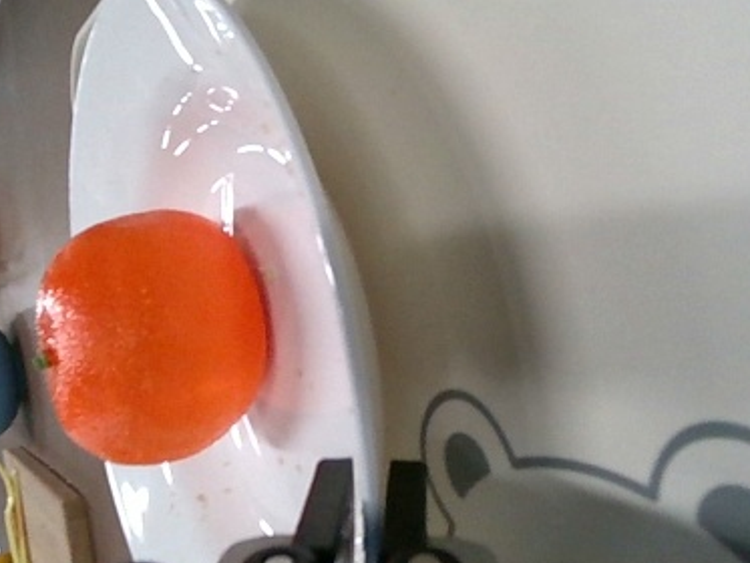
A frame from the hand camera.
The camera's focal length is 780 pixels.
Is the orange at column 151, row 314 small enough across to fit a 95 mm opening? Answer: Yes
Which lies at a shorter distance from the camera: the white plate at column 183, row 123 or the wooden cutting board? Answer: white plate
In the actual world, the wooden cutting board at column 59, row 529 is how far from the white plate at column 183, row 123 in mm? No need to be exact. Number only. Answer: 479
